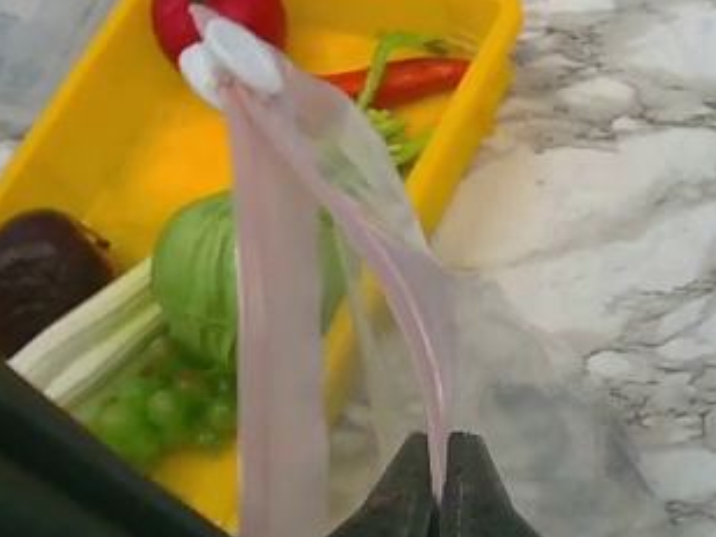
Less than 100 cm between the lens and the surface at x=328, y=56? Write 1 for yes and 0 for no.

1

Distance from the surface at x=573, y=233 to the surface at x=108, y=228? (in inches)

around 11.3 in

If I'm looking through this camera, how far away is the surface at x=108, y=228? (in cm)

around 59.3 cm

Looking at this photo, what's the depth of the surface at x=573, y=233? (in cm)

around 49.3 cm

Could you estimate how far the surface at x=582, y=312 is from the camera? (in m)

around 0.470 m

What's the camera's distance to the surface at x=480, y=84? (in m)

around 0.485 m

